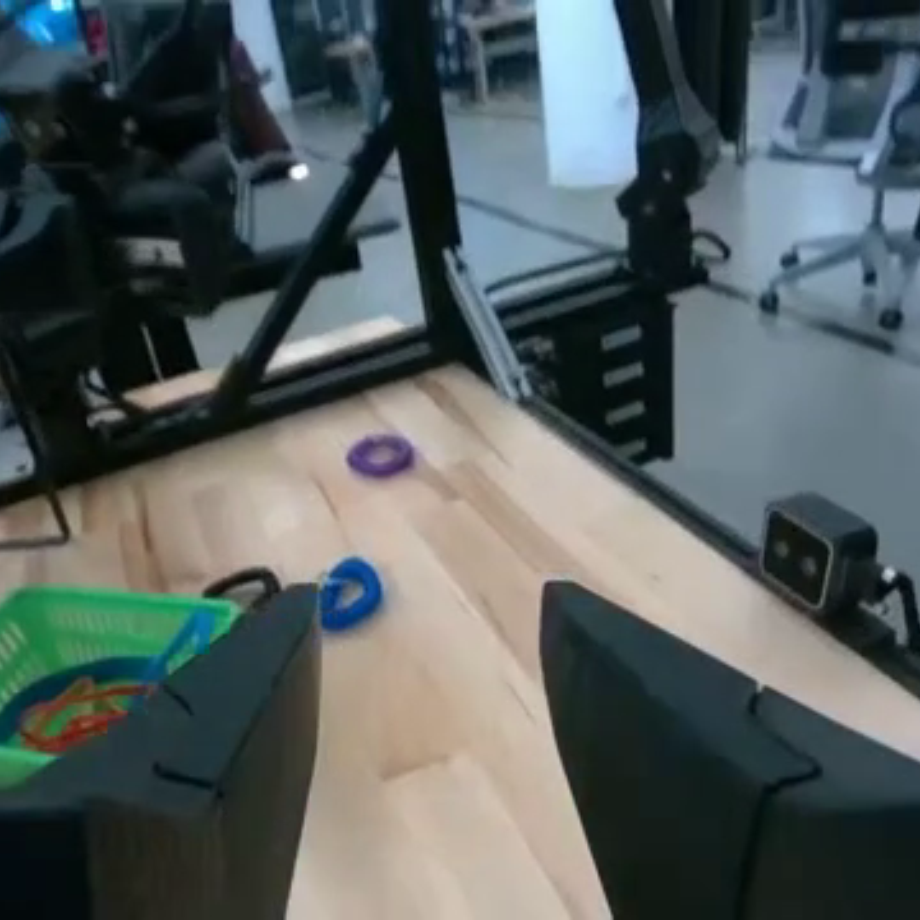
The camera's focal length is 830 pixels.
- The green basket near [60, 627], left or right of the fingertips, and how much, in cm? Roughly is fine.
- Maybe 19 cm left.
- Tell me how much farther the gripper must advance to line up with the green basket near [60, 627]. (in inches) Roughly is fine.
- The green basket near [60, 627]: 13 in.
